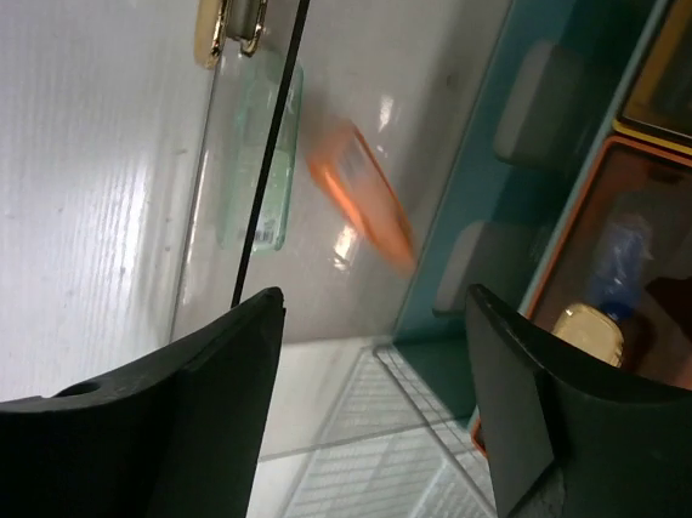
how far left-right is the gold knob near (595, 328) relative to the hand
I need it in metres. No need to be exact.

Should be 0.09 m to the right.

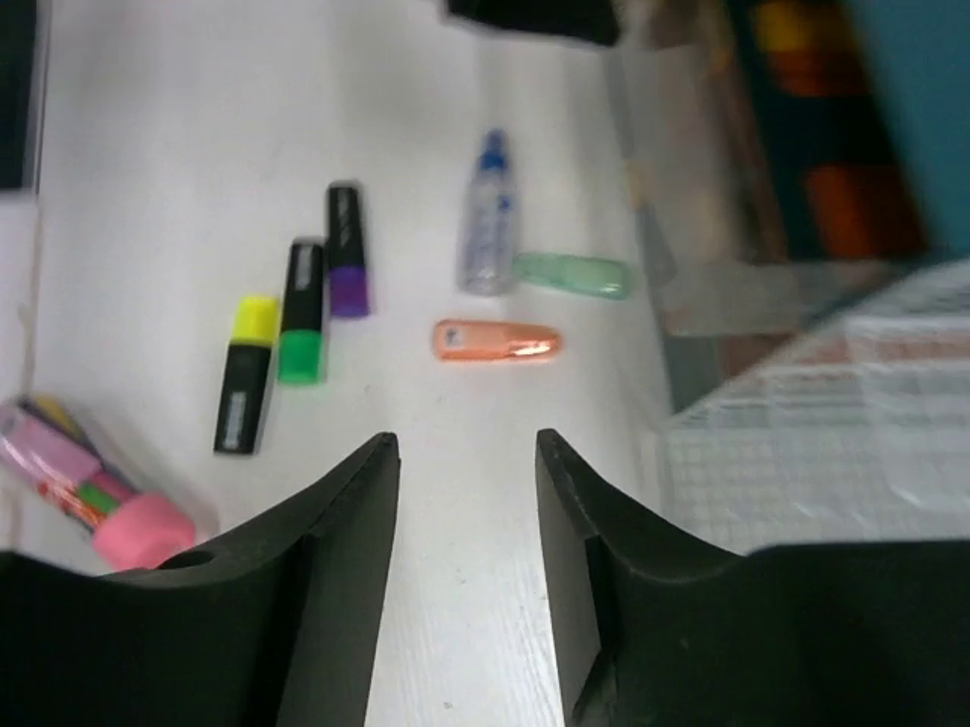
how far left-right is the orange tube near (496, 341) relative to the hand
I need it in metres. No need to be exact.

Should be 0.01 m to the right.

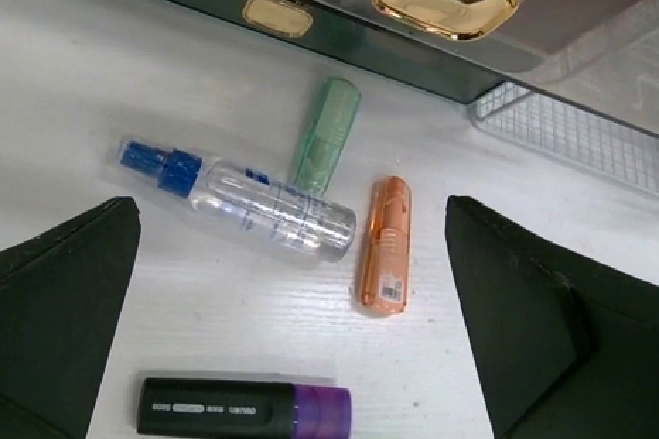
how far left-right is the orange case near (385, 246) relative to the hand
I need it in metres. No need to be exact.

Should be 0.05 m to the right.

